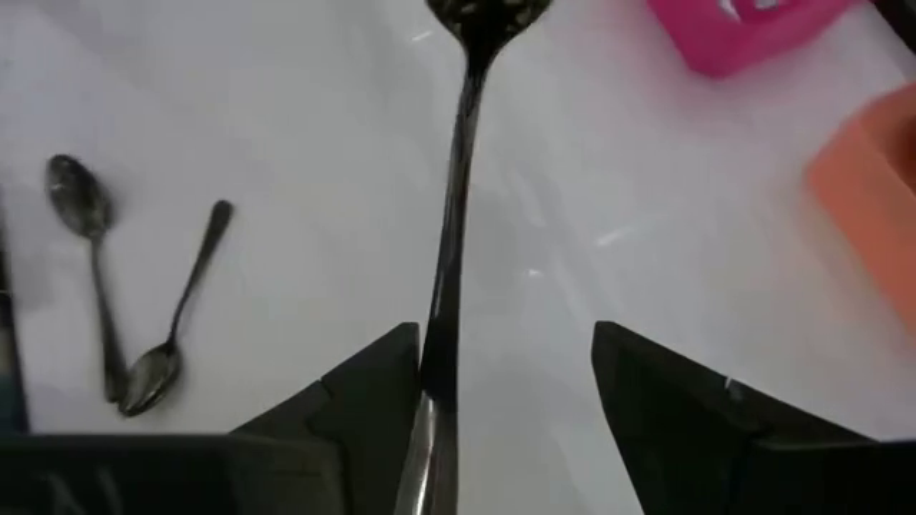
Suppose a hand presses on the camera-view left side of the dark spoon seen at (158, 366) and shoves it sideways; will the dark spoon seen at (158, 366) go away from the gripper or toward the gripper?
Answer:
toward the gripper
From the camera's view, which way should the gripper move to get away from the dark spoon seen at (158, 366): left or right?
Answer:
right
